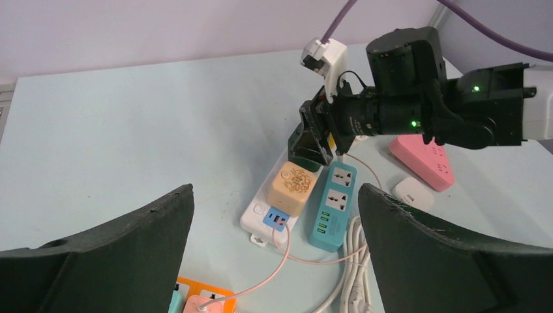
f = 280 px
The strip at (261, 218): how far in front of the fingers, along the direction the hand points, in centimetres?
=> 12.5 centimetres
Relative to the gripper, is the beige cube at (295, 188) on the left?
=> no
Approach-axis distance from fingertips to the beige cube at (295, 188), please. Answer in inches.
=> 5.7 inches
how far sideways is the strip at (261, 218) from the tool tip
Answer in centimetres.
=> left by 2.5 centimetres
